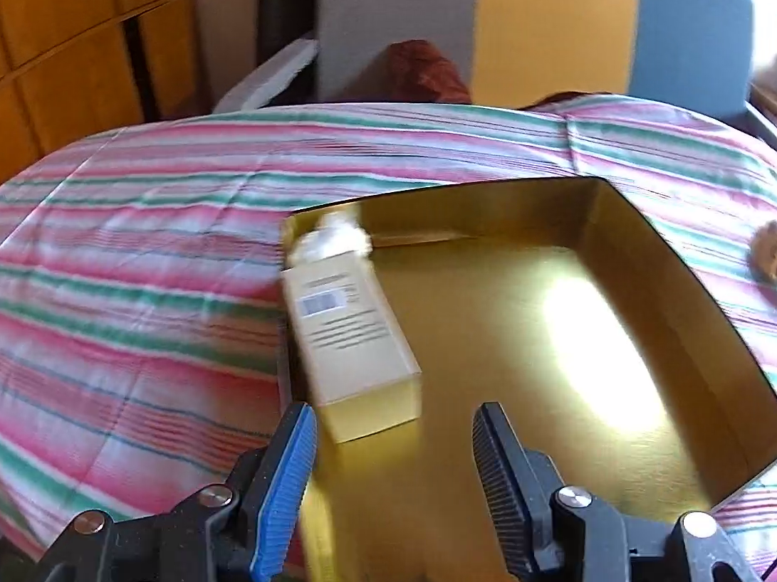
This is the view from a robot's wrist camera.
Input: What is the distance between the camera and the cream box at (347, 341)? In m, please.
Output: It's 0.23 metres away.
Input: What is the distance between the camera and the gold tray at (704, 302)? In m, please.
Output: It's 0.25 metres away.
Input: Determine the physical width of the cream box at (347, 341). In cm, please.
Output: 5 centimetres, roughly.
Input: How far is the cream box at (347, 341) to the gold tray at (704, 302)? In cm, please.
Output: ~24 centimetres
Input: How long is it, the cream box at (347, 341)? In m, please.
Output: Approximately 0.11 metres.
